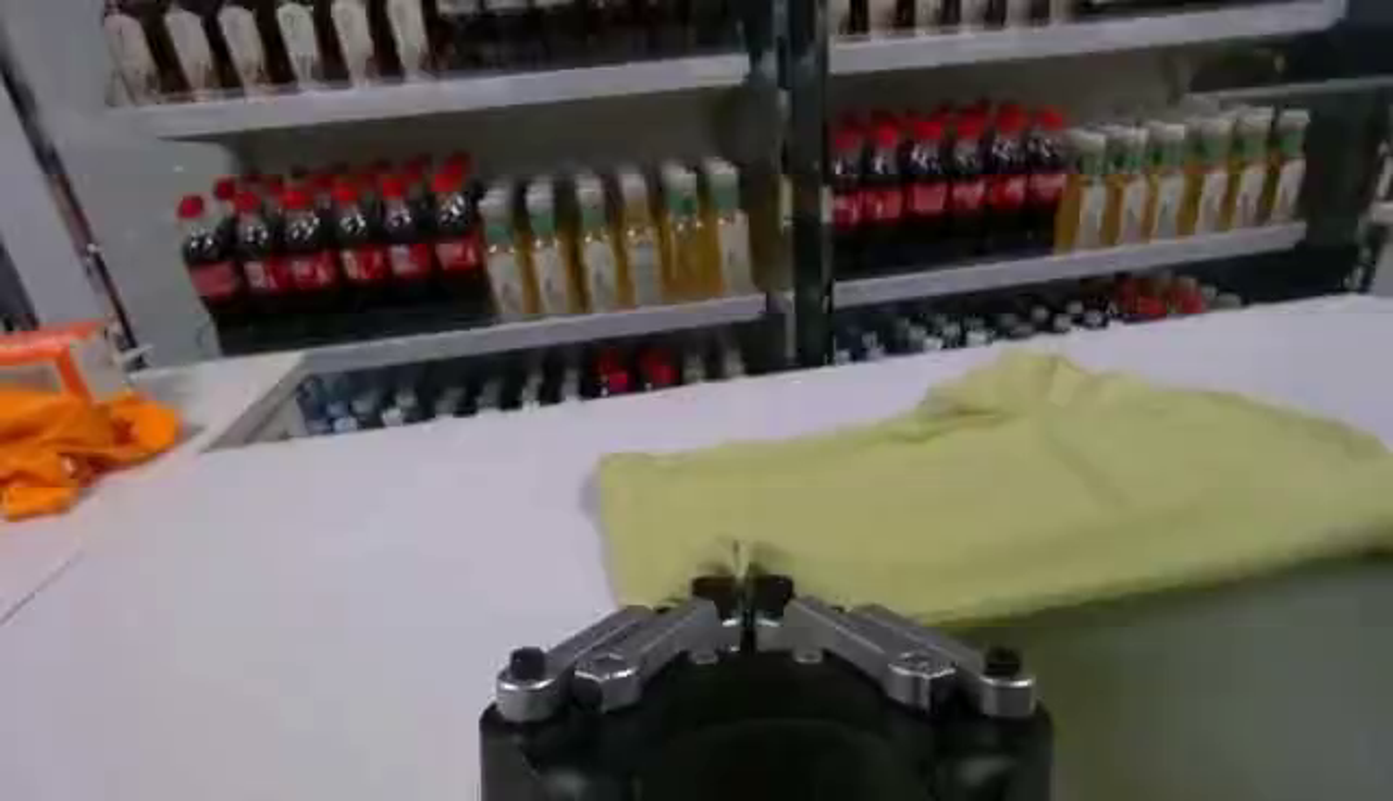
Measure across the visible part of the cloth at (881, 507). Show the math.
Real size: about 49.8 cm
Endpoints: (608, 556), (1348, 425)
Size in the image = sqrt((1348 - 608)^2 + (556 - 425)^2) = 752 px
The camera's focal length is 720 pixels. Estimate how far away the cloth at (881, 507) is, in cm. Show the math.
Depth = focal length * real size / size in the image = 720 * 49.8 / 752 = 47.7 cm
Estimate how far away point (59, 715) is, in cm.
34.8
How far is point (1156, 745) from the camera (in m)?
0.289
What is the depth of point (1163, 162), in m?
1.201
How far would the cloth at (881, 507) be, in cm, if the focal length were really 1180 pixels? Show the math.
Depth = focal length * real size / size in the image = 1180 * 49.8 / 752 = 78.1 cm
